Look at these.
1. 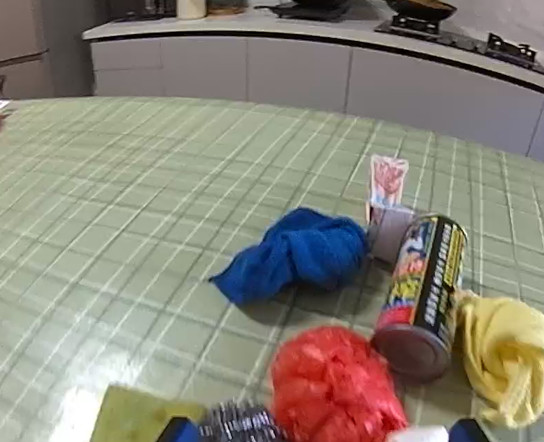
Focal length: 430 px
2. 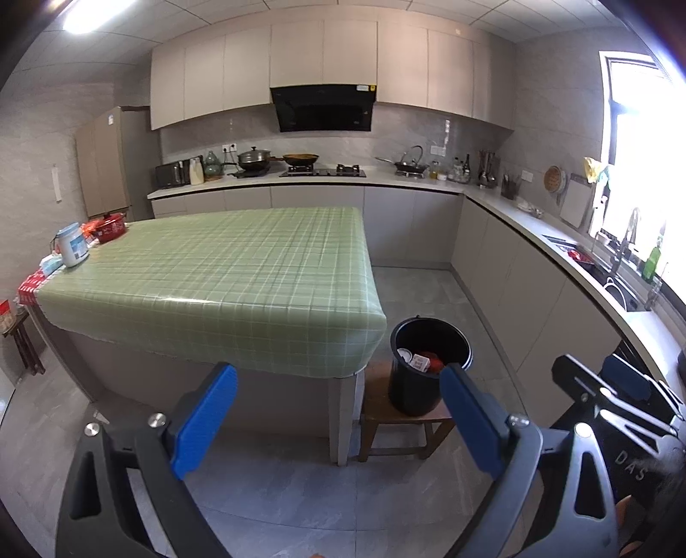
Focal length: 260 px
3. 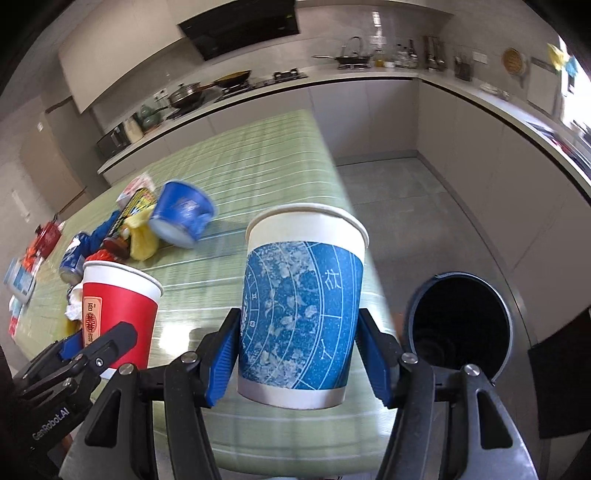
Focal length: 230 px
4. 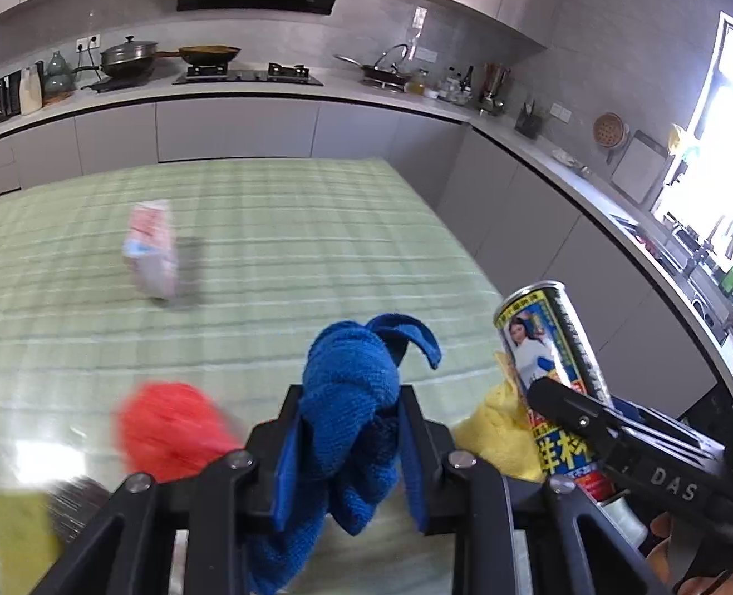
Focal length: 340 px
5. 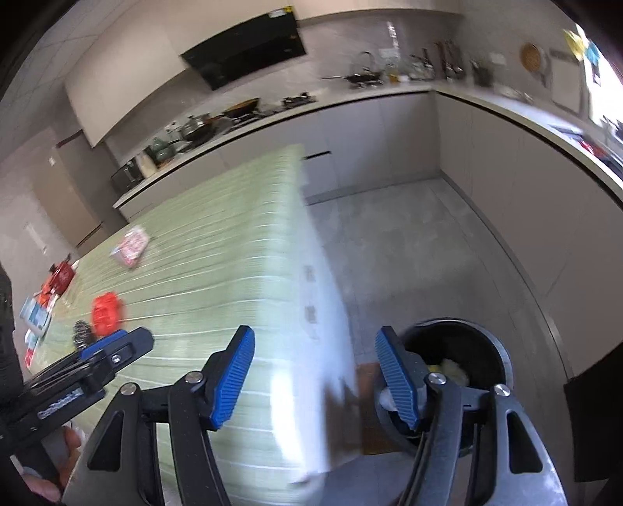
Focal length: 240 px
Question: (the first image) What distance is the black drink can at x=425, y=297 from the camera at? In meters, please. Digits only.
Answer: 0.239

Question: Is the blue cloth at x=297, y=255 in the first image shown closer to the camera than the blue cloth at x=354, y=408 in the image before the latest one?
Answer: no

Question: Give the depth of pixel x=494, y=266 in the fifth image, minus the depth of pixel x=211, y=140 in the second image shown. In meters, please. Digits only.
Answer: -1.124

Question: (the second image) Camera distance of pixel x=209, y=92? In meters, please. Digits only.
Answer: 1.607

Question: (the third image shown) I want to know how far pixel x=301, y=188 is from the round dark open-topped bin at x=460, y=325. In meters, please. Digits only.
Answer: 0.468

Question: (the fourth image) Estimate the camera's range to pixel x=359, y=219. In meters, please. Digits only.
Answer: 0.432

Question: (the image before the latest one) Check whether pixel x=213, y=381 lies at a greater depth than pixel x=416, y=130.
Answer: no

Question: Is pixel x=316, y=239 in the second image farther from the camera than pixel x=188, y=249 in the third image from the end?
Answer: yes

